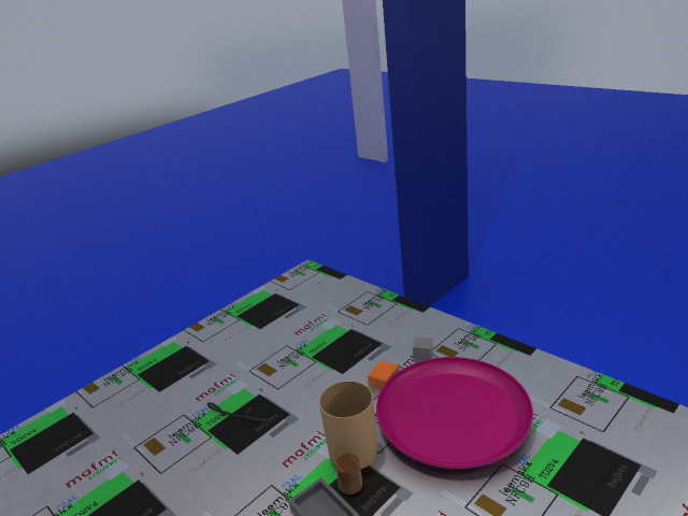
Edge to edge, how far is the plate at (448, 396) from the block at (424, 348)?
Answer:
2.0 centimeters.
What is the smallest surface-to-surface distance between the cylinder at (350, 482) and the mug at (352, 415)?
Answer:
0.8 centimeters.
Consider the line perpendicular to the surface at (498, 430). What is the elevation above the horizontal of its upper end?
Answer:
90°.
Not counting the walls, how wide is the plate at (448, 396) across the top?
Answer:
24.8 centimeters.
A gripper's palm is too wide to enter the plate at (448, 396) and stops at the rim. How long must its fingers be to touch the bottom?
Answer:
2.0 centimeters.
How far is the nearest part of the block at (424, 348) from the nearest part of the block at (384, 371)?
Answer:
4.3 centimeters.
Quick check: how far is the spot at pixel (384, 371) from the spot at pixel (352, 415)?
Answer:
13.9 centimeters.
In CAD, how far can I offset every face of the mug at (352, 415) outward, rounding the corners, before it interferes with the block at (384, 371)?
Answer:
11.1 centimeters.
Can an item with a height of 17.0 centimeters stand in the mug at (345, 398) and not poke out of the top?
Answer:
No.
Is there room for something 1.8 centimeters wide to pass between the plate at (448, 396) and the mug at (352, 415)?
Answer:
No.
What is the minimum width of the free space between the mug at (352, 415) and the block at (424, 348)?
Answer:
20.1 centimeters.
